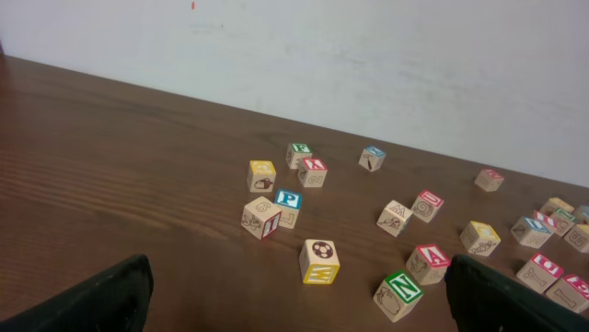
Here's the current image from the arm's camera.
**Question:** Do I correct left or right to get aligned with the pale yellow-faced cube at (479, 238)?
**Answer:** right

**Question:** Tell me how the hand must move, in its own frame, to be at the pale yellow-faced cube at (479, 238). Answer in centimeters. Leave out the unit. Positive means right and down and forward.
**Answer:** (23.0, 17.3, 22.5)

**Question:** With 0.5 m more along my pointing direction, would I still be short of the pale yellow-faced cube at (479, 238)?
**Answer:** No

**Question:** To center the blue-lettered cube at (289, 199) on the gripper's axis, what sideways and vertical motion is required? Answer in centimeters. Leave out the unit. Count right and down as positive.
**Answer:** (-0.8, 11.4)

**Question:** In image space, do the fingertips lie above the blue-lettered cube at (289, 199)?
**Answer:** No

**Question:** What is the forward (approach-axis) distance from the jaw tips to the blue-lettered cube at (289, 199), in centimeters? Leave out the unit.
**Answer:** 22.2

